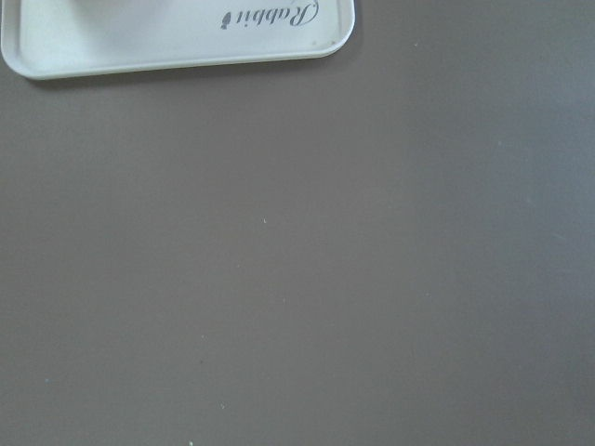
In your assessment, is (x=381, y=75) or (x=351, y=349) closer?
(x=351, y=349)

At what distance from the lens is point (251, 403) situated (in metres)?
0.34

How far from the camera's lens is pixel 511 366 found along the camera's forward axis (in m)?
0.34

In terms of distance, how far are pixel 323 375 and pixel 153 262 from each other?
16.6 centimetres

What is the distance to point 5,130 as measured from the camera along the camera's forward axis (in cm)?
37.4

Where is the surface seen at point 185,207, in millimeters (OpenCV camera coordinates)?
(-94, -15, 363)

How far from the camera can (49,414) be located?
33.9cm

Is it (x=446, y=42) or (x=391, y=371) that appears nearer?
(x=391, y=371)

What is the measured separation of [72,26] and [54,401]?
319 mm

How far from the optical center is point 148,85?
1.242 feet

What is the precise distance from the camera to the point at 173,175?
36.7cm

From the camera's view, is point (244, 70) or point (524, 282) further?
point (244, 70)

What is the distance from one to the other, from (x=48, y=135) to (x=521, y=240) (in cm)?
41.0

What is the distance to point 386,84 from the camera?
0.38 m

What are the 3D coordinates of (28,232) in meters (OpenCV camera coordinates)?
(-0.225, 0.006, 0.361)

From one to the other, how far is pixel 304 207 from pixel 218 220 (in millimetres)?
72

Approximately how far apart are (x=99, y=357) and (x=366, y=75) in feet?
1.06

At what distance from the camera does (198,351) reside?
13.61 inches

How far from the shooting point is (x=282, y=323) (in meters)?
0.35

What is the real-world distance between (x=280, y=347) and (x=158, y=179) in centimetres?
17.2

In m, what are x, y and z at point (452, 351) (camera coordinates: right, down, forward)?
(0.123, 0.101, 0.344)
